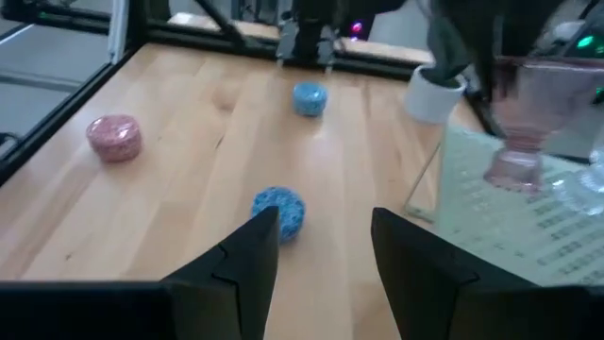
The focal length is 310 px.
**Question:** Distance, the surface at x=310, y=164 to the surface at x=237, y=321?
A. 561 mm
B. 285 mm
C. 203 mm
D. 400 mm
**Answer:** D

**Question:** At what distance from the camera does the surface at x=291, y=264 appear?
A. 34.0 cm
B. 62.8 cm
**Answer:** A

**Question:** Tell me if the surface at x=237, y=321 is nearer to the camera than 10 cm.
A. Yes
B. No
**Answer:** A

